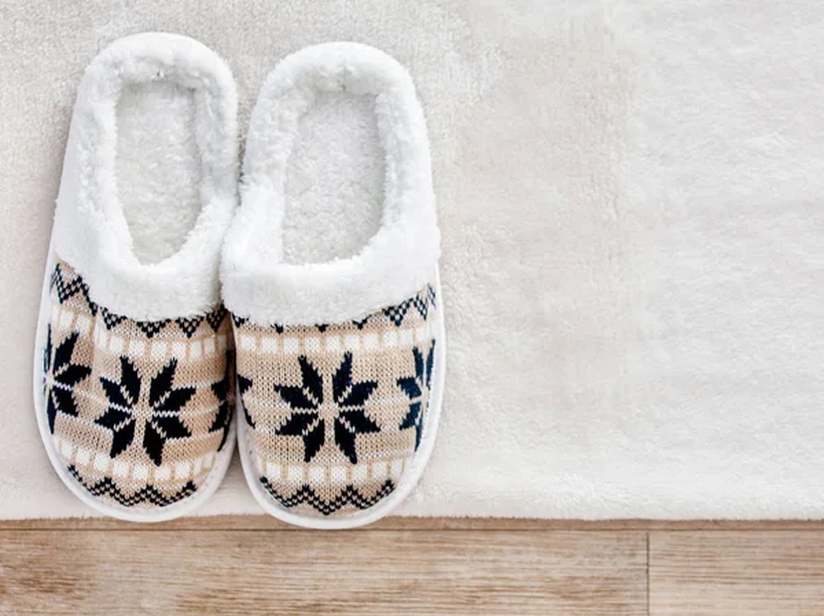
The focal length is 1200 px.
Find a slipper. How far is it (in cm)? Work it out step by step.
Pixel: (142, 284)
Edges: (129, 519), (154, 33)
Span in pixels = sqrt((154 - 129)^2 + (519 - 33)^2) = 487 px
Real span ≈ 26.7 cm
Distance from the camera = focal length * real span / span in pixels = 1200 * 26.7 / 487 = 65.8 cm
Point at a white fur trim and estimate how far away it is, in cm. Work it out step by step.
Pixel: (98, 187)
Edges: (136, 318), (158, 33)
Span in pixels = sqrt((158 - 136)^2 + (318 - 33)^2) = 286 px
Real span ≈ 15.6 cm
Distance from the camera = focal length * real span / span in pixels = 1200 * 15.6 / 286 = 65.5 cm
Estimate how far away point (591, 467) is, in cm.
69.5
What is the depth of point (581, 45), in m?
0.694
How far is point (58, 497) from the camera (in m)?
0.694
